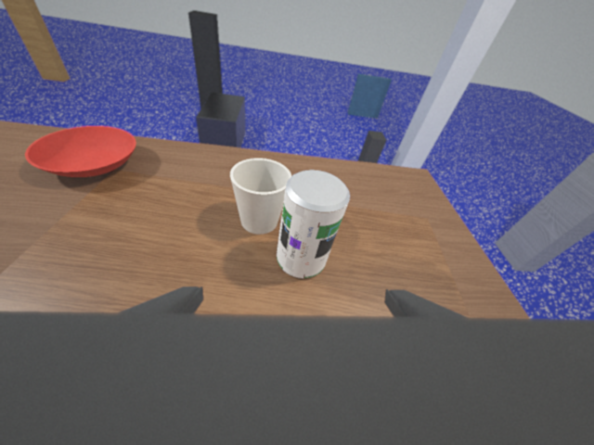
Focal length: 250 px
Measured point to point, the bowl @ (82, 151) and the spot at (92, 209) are 15.5 centimeters apart.
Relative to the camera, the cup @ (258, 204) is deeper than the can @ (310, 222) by 6.5 centimeters.
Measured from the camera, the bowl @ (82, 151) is 42.7 centimeters away.
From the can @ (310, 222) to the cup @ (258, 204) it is 9.1 centimeters.
